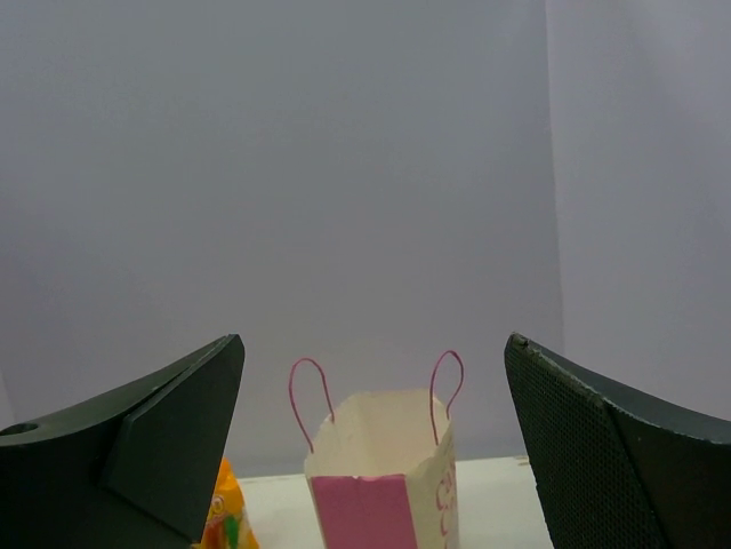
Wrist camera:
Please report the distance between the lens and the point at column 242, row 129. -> The scene depth at the point at column 242, row 129 is 0.836 m.
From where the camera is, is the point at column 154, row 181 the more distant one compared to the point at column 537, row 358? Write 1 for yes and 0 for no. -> 1
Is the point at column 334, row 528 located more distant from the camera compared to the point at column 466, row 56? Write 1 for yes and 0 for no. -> 0
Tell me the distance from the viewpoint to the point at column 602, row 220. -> The distance between the camera and the point at column 602, row 220 comes out to 0.695 m.
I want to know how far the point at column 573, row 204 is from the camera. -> The point at column 573, row 204 appears at a camera distance of 0.785 m.
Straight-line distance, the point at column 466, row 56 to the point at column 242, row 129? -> Straight-line distance, the point at column 466, row 56 to the point at column 242, row 129: 0.427 m.
